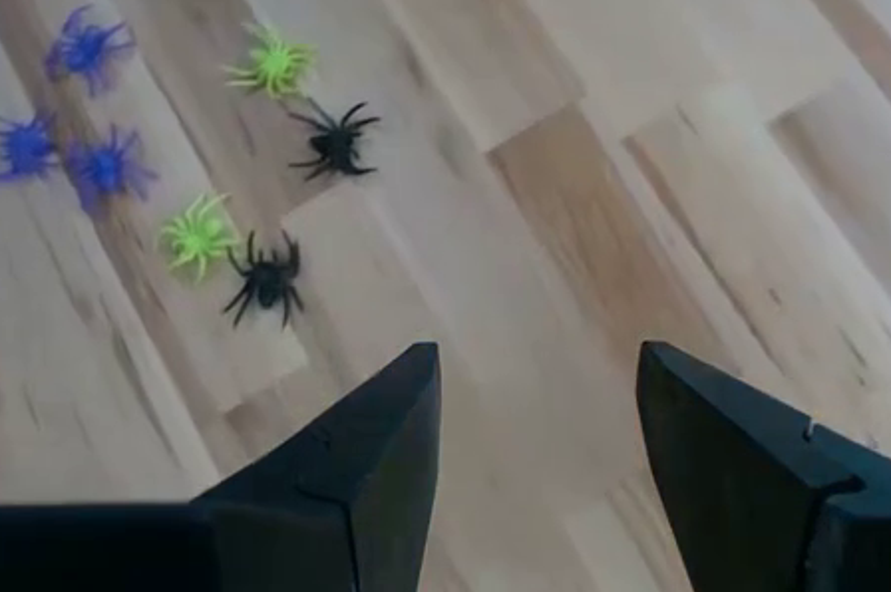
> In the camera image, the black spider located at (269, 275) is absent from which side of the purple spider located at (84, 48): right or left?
Left
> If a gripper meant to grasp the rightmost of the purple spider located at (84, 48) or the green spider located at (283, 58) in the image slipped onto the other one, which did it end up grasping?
The purple spider
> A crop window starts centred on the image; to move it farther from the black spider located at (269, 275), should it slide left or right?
Right
